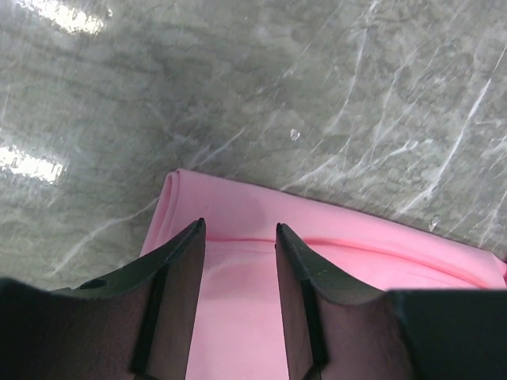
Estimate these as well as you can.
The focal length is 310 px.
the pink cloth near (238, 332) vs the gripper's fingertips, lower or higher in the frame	Lower.
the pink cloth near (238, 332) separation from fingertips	133 millimeters.
